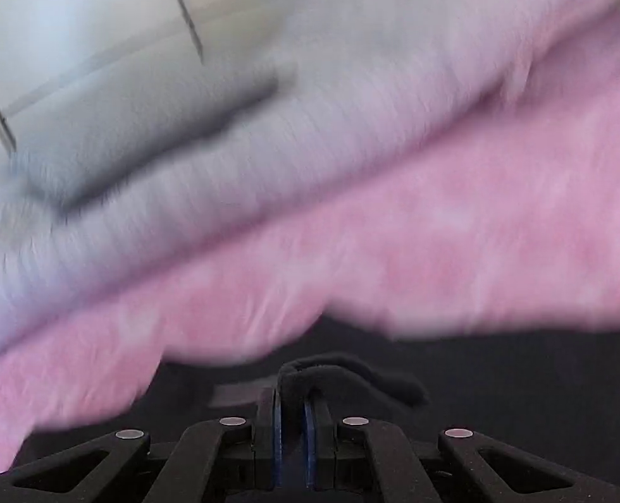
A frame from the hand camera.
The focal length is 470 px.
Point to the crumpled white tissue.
I don't see the crumpled white tissue anywhere in the frame.
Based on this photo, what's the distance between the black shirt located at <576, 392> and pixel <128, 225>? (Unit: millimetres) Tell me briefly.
My estimate is 501 millimeters.
